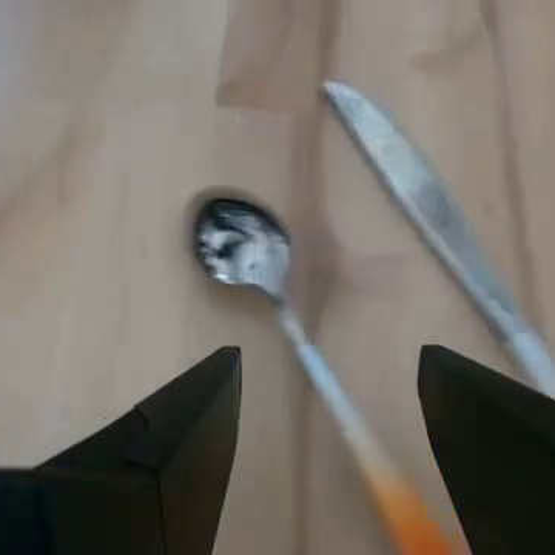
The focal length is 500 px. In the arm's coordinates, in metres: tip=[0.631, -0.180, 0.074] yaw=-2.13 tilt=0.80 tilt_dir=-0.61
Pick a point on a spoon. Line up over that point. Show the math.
Spoon: at (245, 255)
Spot straight below the gripper: (304, 417)
Error right in the image ≈ -0.021 m
Error up in the image ≈ 0.054 m
Image right, in the arm's axes = (cos(yaw), sin(yaw)) = (cos(-2.13), sin(-2.13)) = (-0.531, -0.848)
Image up, in the arm's axes = (-sin(yaw), cos(yaw)) = (0.848, -0.531)
Move = error right × image right + error up × image up = -0.021 × (-0.531, -0.848) + 0.054 × (0.848, -0.531) = (0.057, -0.011) m
Goal = tip + move = (0.631, -0.180) + (0.057, -0.011) = (0.688, -0.191) m
Length of the move = √(0.057² + (-0.011)²) = 0.058 m
Lined up already (within 0.02 m)? 0.058 ≥ 0.02, so no
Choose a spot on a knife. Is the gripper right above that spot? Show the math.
Knife: at (441, 218)
Spot straight below the gripper: (304, 417)
Error right in the image ≈ 0.056 m
Error up in the image ≈ 0.078 m
Image right, in the arm's axes = (cos(yaw), sin(yaw)) = (cos(-2.13), sin(-2.13)) = (-0.531, -0.848)
Image up, in the arm's axes = (-sin(yaw), cos(yaw)) = (0.848, -0.531)
Move = error right × image right + error up × image up = 0.056 × (-0.531, -0.848) + 0.078 × (0.848, -0.531) = (0.036, -0.089) m
Goal = tip + move = (0.631, -0.180) + (0.036, -0.089) = (0.667, -0.269) m
Length of the move = √(0.036² + (-0.089)²) = 0.096 m
Lined up (within 0.02 m)? 0.096 ≥ 0.02, so no
